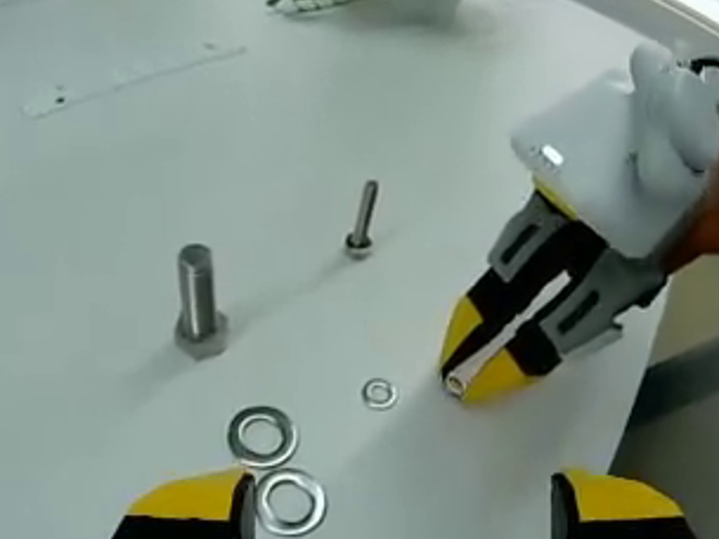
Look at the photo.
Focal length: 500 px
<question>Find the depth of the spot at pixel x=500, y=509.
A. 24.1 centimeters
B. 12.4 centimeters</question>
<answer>A.</answer>
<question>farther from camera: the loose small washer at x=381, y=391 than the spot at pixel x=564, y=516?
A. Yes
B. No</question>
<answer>A.</answer>
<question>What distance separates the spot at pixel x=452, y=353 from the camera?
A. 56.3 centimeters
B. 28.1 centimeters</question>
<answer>B.</answer>
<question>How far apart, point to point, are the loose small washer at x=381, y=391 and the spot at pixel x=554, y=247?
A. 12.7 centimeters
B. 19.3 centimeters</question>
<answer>A.</answer>
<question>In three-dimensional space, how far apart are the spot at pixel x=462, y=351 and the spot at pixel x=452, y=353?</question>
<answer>0.6 centimeters</answer>
